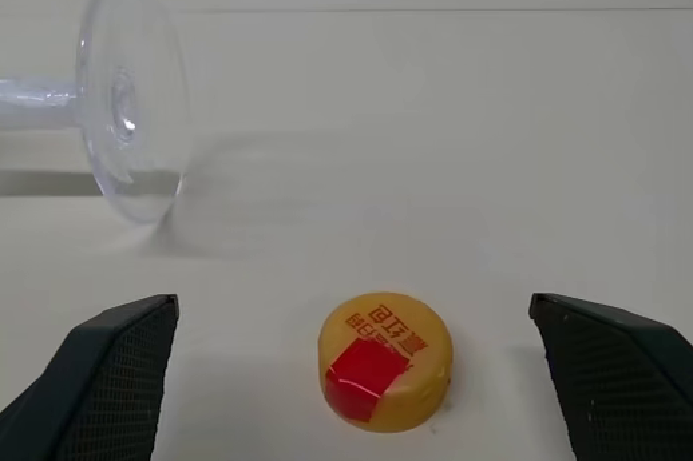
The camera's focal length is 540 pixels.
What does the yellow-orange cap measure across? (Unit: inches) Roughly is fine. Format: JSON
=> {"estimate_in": 1}
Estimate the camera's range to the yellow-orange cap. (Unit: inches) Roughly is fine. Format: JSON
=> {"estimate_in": 4}
